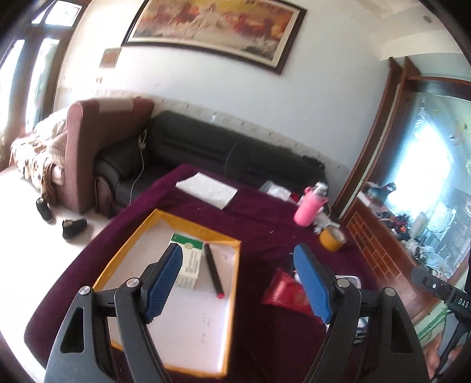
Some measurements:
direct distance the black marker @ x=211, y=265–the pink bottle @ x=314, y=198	0.473 m
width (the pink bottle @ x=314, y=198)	0.081 m
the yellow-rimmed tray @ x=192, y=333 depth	0.228 m
